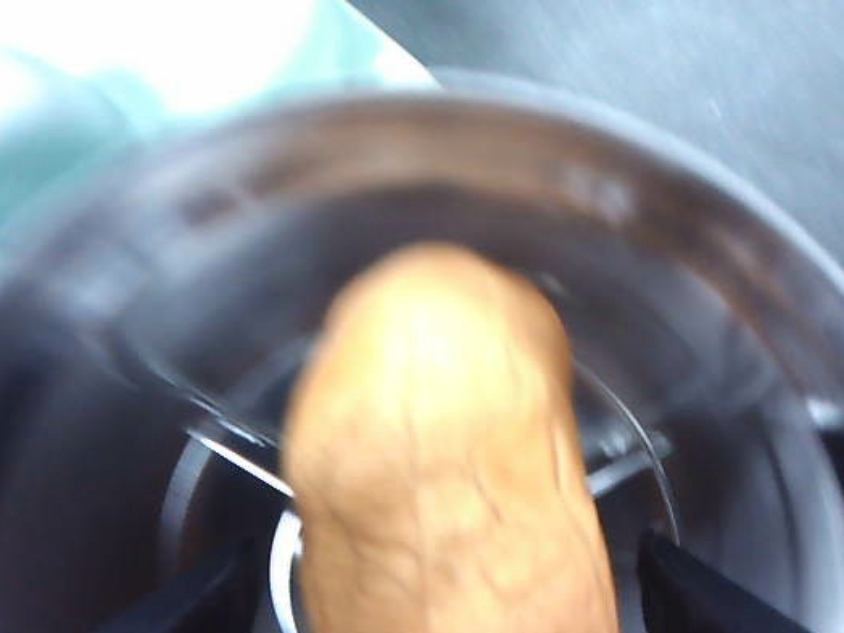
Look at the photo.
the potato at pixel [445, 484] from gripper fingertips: 0.033 m
